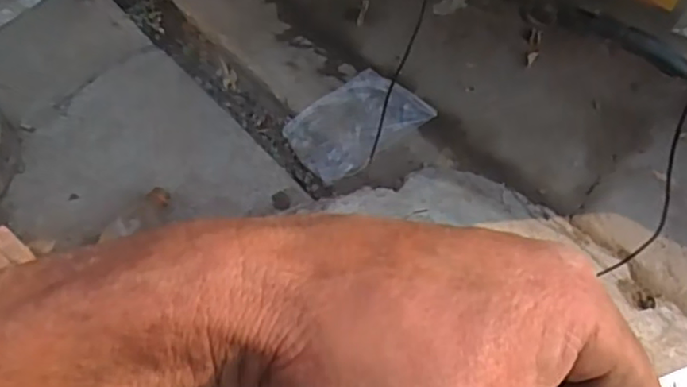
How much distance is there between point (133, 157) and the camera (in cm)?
100.7

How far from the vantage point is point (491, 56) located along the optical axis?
1.052 metres

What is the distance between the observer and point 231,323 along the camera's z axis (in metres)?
0.142

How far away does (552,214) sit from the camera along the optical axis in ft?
2.829

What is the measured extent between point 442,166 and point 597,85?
0.314m

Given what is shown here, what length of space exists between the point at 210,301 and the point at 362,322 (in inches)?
1.41

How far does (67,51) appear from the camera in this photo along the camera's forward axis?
1164mm

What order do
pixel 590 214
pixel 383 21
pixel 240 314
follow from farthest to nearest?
pixel 383 21 → pixel 590 214 → pixel 240 314

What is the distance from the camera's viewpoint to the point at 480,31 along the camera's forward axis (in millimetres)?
1092

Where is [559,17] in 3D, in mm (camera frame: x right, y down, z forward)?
(279, -226, 779)

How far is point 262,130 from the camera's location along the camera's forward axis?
1.045 metres

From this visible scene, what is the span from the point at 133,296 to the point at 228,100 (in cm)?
99.2

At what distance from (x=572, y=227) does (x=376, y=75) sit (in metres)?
0.388

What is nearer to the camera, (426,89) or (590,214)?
(590,214)

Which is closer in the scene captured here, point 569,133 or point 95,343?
point 95,343

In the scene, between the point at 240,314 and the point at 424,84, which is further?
the point at 424,84

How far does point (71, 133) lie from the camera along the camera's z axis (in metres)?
1.051

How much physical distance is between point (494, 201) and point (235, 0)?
0.654 metres

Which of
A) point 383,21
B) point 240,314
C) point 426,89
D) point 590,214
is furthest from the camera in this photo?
point 383,21

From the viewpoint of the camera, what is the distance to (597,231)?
85.0 cm

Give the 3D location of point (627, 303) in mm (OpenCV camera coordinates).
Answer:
(364, 141, 778)

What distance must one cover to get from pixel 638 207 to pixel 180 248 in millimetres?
858

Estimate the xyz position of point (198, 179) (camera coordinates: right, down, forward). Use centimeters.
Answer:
(-22.6, -2.1, 96.1)
